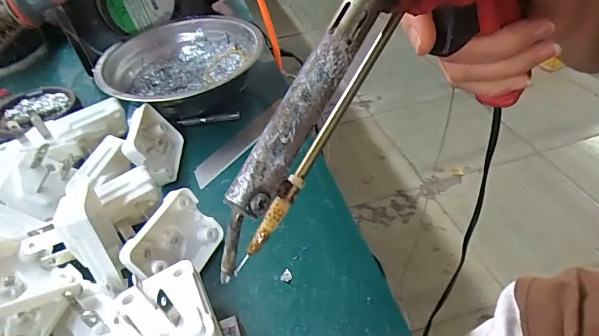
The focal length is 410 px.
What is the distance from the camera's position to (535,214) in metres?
1.152

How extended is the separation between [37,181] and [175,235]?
0.270 feet

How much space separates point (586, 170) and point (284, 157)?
4.647ft

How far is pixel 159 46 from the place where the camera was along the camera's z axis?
1.231 feet

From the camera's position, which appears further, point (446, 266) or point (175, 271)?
point (446, 266)

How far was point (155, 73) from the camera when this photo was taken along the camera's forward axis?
0.369m

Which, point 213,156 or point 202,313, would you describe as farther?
point 213,156

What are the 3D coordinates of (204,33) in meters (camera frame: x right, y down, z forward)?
(-0.088, -0.125, 0.380)

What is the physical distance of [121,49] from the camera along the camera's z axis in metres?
0.361

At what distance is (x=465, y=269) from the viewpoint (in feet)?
3.522

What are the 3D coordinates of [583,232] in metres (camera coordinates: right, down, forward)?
(0.770, 0.177, 1.116)

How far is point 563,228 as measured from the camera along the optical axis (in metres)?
1.128

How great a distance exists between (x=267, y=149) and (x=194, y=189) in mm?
155

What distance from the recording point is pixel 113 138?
255mm

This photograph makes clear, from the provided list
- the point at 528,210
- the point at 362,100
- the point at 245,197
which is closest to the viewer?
the point at 245,197

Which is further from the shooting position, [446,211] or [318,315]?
[446,211]

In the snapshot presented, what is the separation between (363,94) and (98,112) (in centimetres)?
144.1

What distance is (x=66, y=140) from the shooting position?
0.274 metres

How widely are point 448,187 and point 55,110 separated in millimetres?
1097

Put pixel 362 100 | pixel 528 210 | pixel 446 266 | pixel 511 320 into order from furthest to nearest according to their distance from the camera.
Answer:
pixel 362 100 → pixel 528 210 → pixel 446 266 → pixel 511 320

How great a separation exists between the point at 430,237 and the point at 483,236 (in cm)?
15.7

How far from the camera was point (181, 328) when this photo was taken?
0.529 ft

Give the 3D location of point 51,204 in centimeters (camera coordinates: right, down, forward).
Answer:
(-13.5, 2.0, 22.4)
